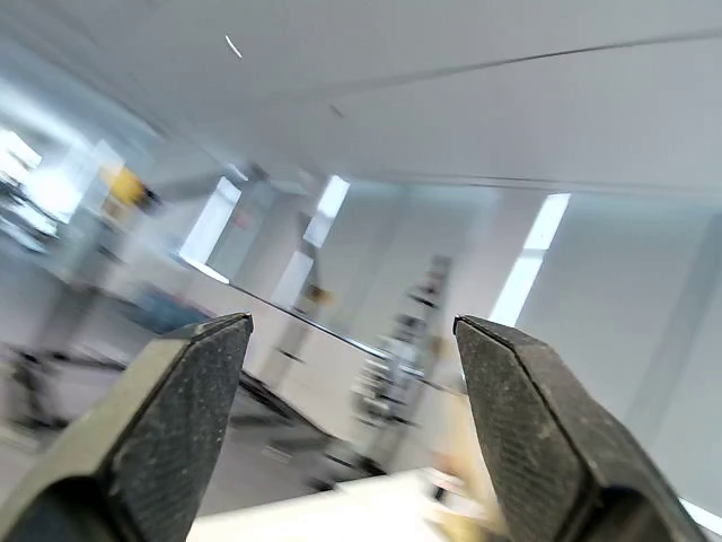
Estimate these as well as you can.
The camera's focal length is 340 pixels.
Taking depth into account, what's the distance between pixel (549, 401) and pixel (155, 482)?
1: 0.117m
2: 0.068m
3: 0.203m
2
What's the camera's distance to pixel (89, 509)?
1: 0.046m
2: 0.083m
1
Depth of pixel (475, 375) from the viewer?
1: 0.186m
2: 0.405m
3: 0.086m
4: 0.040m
3
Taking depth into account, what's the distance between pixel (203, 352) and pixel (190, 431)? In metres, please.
0.015m
